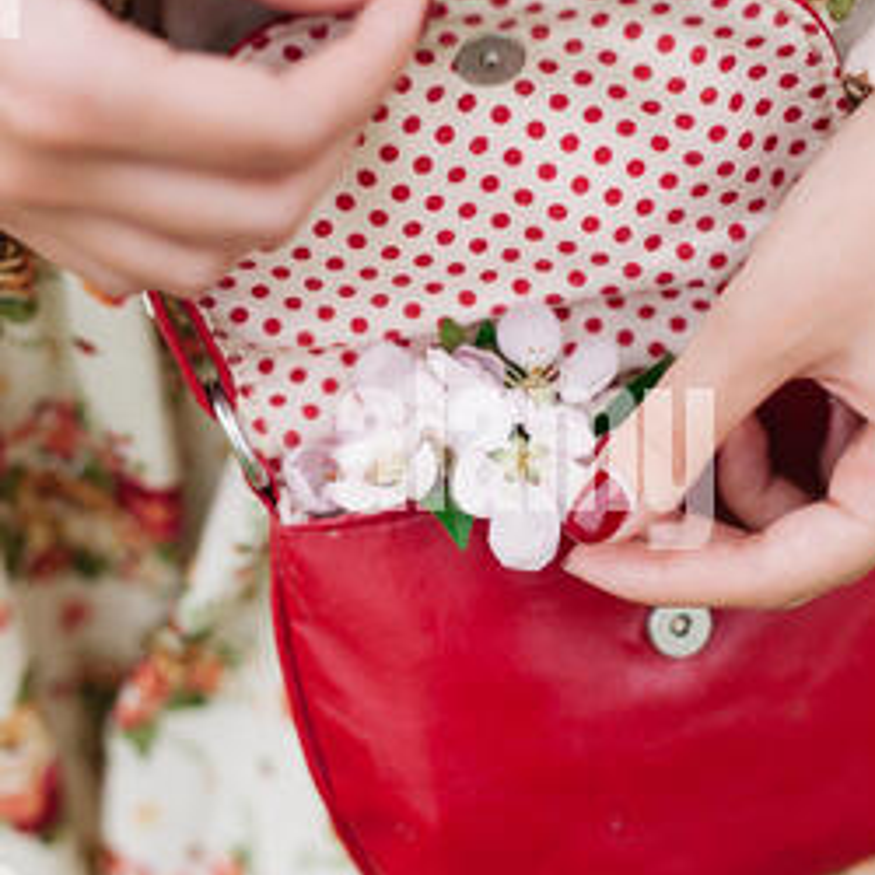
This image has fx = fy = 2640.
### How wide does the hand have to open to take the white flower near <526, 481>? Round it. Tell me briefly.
About 4 cm across.

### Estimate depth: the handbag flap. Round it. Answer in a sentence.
The camera is 65 cm from the handbag flap.

